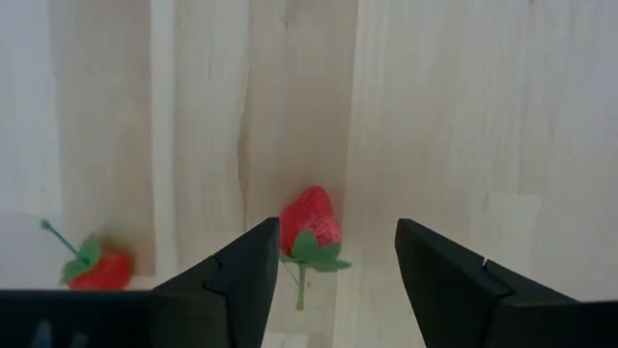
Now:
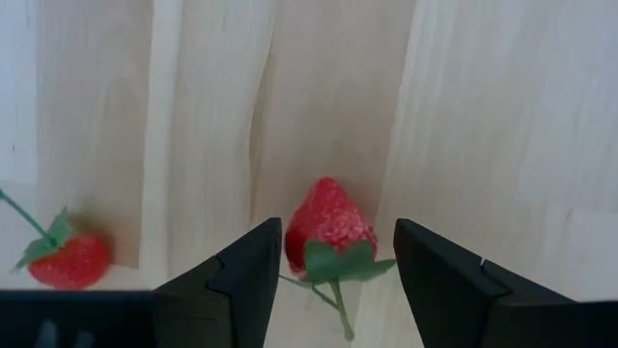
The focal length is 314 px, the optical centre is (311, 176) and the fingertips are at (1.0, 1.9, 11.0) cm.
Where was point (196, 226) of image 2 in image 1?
[200, 235]
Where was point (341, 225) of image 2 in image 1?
[325, 222]
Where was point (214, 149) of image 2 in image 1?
[210, 167]
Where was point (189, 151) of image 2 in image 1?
[190, 172]
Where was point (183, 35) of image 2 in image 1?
[178, 78]
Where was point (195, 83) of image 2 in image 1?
[190, 116]
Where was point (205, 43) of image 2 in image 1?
[195, 82]
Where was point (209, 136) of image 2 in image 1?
[205, 158]
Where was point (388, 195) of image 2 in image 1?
[350, 193]
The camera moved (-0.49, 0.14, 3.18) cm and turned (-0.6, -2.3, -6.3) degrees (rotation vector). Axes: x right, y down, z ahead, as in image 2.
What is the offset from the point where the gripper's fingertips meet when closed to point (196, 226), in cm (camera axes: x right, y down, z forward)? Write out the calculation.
In image 1: (200, 235)
Lens distortion: small
Without the rotation = (200, 235) rotated by (0.6, 2.3, 6.3) degrees = (209, 219)
Shift in x = 209 − 196 = 13 px
Pixels from centre = 209 − 311 = -102 px
Depth = (focal length × move right − pixels from centre × move ahead) / shift = (314 × (-0.49) − (-102) × 3.18) / 13 = (-153.86 − (-324.36)) / 13 = 170.5 / 13 = 13.1 cm
Right of the camera = (x − centre x) × depth / focal length = (196 − 311) × 13.1 / 314 = -4.8 cm
Down from the camera = (y − centre y) × depth / focal length = (226 − 176) × 13.1 / 314 = 2.1 cm
Offset = (right, down, depth) − fingertips = (-4.8, 2.1, 13.1) − (1.0, 1.9, 11.0) = (-5.8, 0.2, 2.1) cm
Would the fingertips close on that exact spot? no
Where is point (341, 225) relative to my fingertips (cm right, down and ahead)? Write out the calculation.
In image 1: (325, 222)
Lens distortion: small
Without the rotation = (325, 222) rotated by (0.6, 2.3, 6.3) degrees = (333, 221)
Shift in x = 333 − 341 = -8 px, too small to triangulate
Depth ≈ 10.0 cm
Right of the camera = (x − centre x) × depth / focal length = (341 − 311) × 10.0 / 314 = 1.0 cm
Down from the camera = (y − centre y) × depth / focal length = (225 − 176) × 10.0 / 314 = 1.6 cm
Offset = (right, down, depth) − fingertips = (1.0, 1.6, 10.0) − (1.0, 1.9, 11.0) = (0.0, -0.3, -1.0) cm
Would the fingertips close on that exact spot? yes
